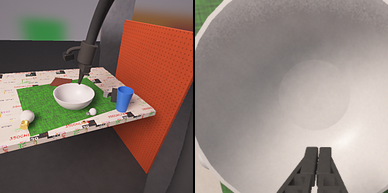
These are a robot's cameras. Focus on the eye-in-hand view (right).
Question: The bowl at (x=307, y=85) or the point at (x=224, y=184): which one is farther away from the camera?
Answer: The bowl at (x=307, y=85) is the more distant one.

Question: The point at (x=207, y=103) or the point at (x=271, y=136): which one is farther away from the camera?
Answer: The point at (x=271, y=136) is the more distant one.

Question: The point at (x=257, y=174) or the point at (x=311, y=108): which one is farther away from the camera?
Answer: The point at (x=311, y=108) is the more distant one.

